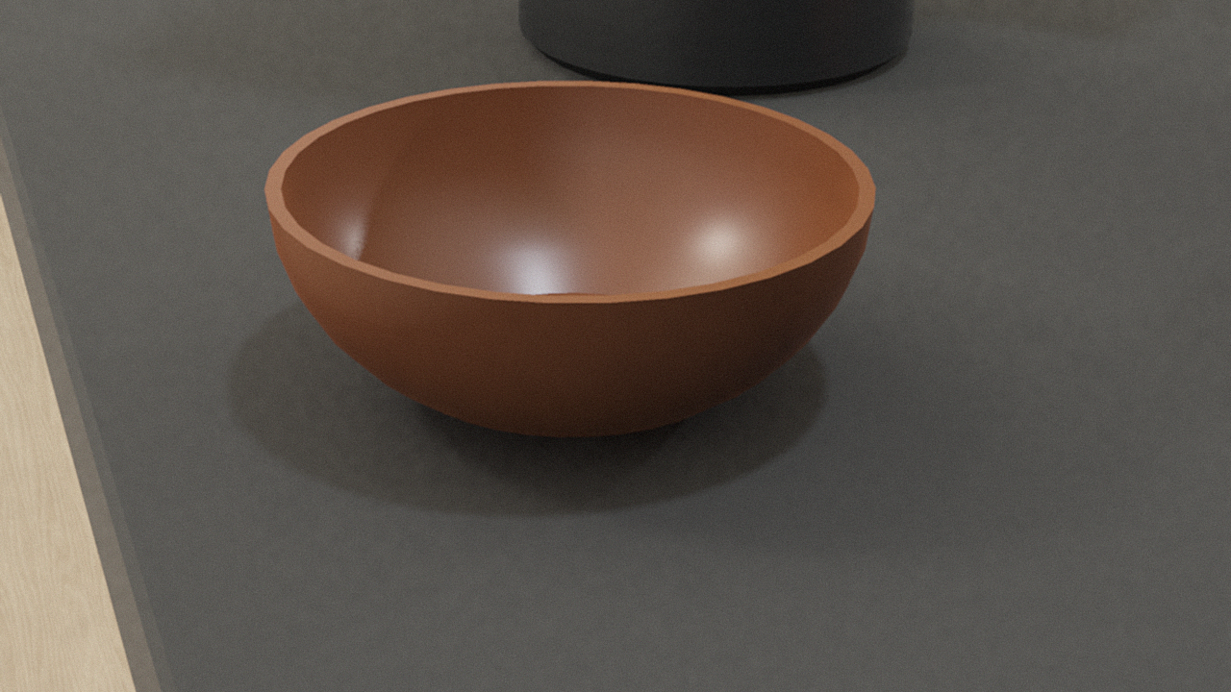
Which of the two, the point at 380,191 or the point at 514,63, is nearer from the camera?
the point at 380,191

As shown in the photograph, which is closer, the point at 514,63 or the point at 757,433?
the point at 757,433

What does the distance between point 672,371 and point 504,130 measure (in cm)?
10.7

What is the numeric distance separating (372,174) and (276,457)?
0.244 ft

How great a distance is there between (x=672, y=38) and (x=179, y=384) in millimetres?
200

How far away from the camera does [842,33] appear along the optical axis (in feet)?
1.994

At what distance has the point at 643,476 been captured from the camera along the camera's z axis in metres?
0.419

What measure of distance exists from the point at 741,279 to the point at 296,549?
0.089 metres

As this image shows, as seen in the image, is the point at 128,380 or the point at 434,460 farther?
the point at 128,380

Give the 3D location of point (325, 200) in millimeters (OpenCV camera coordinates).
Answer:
(-57, -29, 458)

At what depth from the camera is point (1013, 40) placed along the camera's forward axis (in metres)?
0.656

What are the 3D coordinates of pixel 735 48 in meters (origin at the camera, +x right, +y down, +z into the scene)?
(0.031, -0.077, 0.600)

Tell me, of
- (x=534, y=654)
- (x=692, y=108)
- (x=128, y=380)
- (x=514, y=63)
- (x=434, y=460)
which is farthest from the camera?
(x=514, y=63)

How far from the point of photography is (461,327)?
39.2 centimetres

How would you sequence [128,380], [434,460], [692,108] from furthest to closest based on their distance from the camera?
[692,108] → [128,380] → [434,460]

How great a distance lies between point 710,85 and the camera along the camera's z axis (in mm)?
604

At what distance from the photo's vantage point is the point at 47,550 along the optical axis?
5.835 ft

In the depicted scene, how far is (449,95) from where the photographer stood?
1.576 ft

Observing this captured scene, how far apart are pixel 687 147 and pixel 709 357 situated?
3.75 inches

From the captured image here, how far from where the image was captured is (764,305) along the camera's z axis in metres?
0.399

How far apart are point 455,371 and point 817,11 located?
0.236 m

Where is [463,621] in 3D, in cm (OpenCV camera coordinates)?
(-2.5, 4.5, 37.4)

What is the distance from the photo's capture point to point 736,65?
1.974 feet
